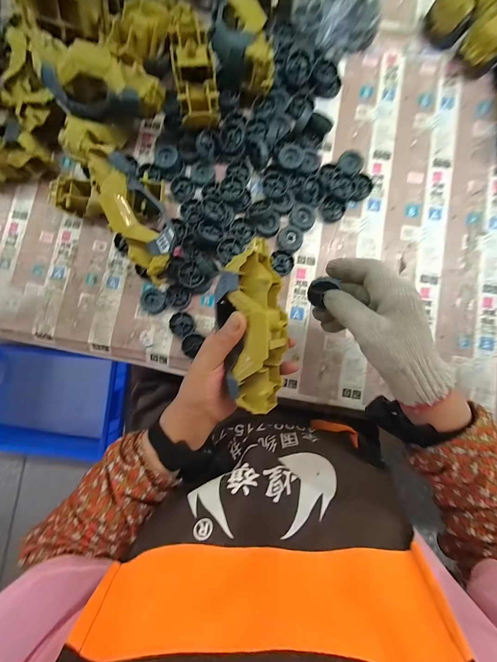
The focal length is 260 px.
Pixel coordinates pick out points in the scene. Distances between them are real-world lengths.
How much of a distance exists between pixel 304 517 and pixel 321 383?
18.7 cm

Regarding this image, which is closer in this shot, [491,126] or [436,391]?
[436,391]

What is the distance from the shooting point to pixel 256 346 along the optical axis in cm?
25.4

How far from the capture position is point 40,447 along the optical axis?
118.3 centimetres

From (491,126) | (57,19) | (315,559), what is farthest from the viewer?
(491,126)

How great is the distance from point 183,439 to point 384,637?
0.210 m

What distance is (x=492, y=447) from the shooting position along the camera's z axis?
0.249 meters

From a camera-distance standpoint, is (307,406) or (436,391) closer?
(436,391)

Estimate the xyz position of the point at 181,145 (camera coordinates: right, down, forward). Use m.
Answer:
(-0.107, -0.299, 0.414)

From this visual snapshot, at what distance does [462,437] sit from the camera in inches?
9.95

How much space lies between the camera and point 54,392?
116.8 cm

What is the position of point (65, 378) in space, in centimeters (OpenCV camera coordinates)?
(-81.3, 21.1, 116.2)

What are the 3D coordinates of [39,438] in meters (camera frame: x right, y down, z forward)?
(-0.940, 0.484, 1.183)

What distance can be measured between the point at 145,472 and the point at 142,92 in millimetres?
472

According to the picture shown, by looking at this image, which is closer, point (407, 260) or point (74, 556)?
point (74, 556)

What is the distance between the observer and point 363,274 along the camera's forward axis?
0.276 metres

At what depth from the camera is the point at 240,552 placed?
20.6cm

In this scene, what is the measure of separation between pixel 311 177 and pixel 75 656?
52.5cm

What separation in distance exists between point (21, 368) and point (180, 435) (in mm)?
1250

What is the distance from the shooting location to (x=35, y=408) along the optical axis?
1.163m

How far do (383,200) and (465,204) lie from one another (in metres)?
0.128

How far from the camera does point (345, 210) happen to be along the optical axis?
39.7cm

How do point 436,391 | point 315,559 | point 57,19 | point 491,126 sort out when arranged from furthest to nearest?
point 491,126 → point 57,19 → point 436,391 → point 315,559
